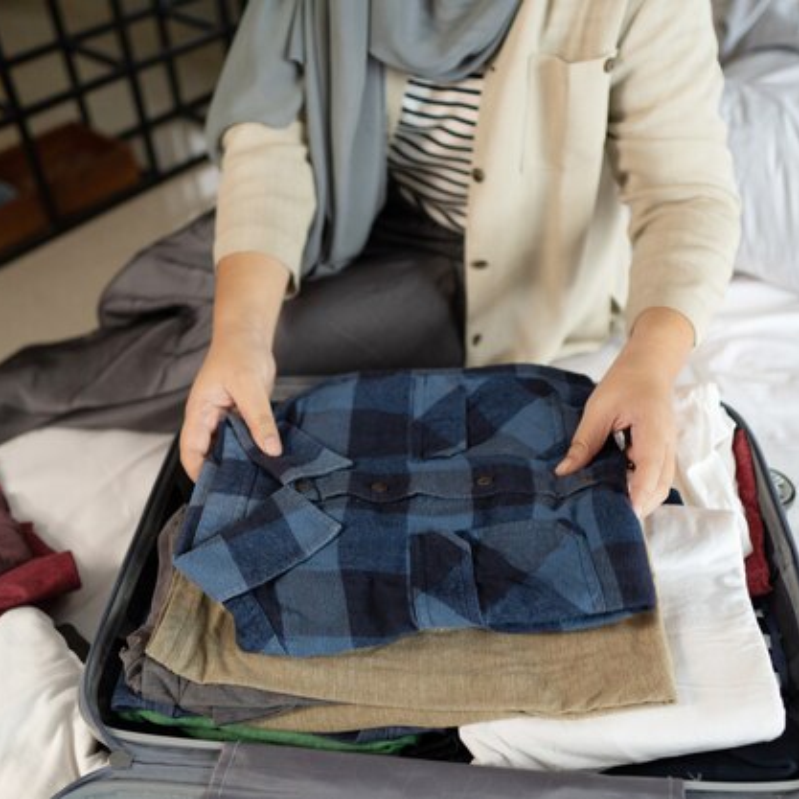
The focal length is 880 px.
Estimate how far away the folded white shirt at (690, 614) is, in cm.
57.4
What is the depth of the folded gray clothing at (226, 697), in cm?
59.0
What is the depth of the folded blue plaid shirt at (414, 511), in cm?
62.2
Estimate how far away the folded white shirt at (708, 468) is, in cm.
76.3
